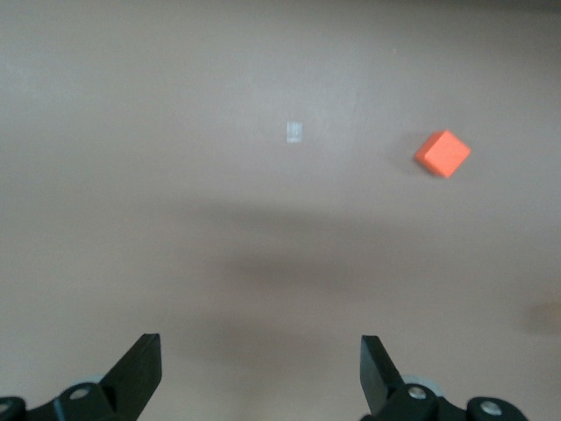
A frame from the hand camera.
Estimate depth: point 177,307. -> 613 millimetres.
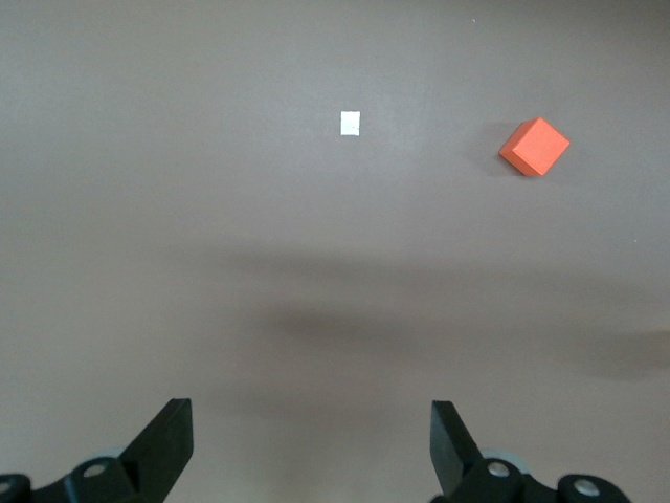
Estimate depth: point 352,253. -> 550 millimetres.
